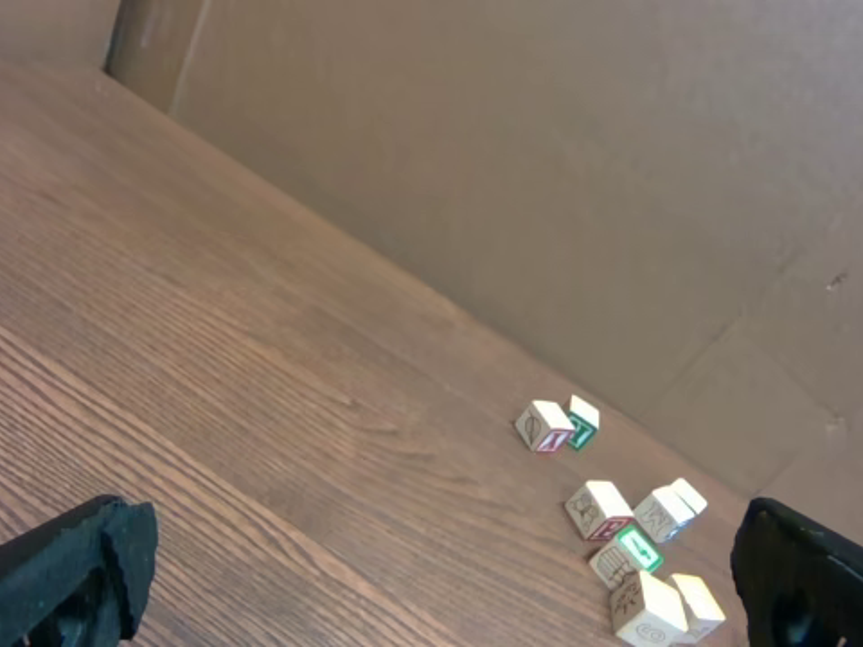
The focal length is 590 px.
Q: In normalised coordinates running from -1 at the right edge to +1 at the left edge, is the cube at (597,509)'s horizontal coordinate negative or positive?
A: Negative.
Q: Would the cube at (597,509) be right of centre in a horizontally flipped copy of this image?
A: No.
